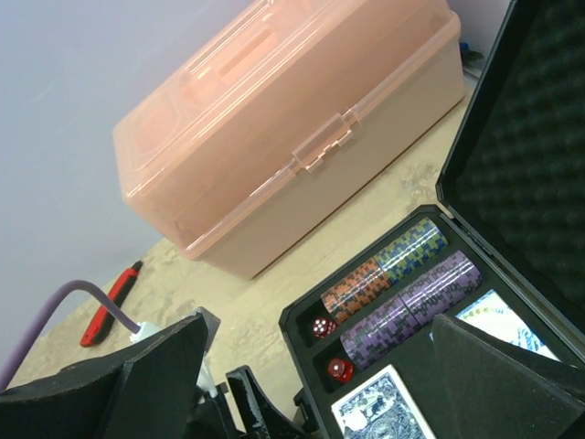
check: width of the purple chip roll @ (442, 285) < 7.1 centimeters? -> Yes.
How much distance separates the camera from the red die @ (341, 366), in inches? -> 14.6 inches.
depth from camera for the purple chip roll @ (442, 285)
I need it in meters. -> 0.342 meters.
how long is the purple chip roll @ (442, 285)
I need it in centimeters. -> 6.6 centimeters.
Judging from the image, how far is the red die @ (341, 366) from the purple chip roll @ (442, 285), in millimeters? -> 121 millimeters.
